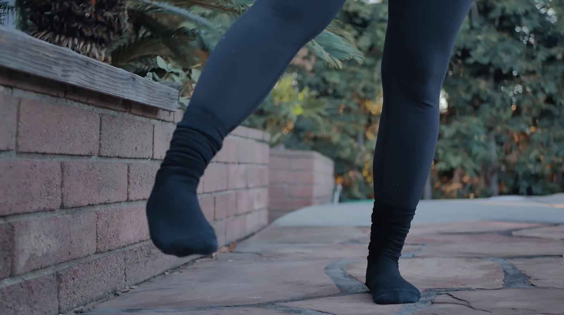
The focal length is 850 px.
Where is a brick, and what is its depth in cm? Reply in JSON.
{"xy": [52, 240], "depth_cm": 160.0}
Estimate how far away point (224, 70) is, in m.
1.376
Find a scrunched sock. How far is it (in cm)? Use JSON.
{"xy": [183, 186], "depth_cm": 134.8}
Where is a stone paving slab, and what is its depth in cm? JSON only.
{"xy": [442, 273], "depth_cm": 201.6}
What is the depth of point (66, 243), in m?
1.643
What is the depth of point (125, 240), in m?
1.906
